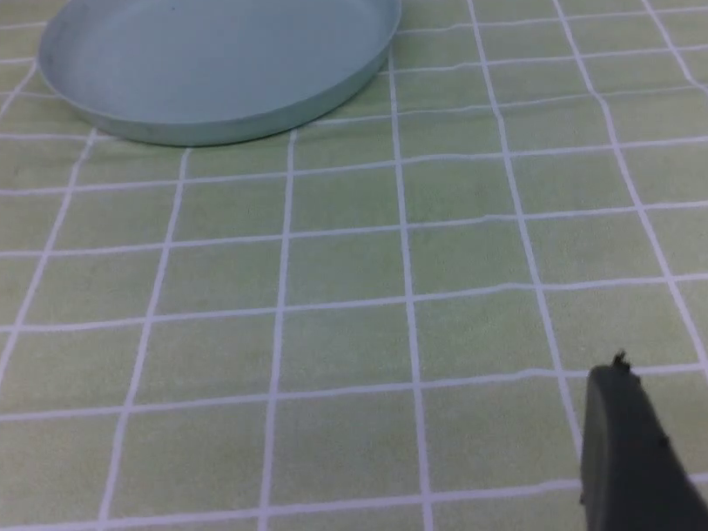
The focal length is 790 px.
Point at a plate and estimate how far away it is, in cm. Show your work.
Position in the image: (216, 44)
Edges: (45, 81), (400, 7)
Size in the image = √((400 − 45)² + (81 − 7)²) = 363 px
Real size ≈ 18.5 cm
Depth = focal length × real size ÷ size in the image = 790 × 18.5 ÷ 363 = 40.3 cm
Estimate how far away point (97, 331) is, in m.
0.290
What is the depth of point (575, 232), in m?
0.310
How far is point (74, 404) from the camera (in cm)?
26.7
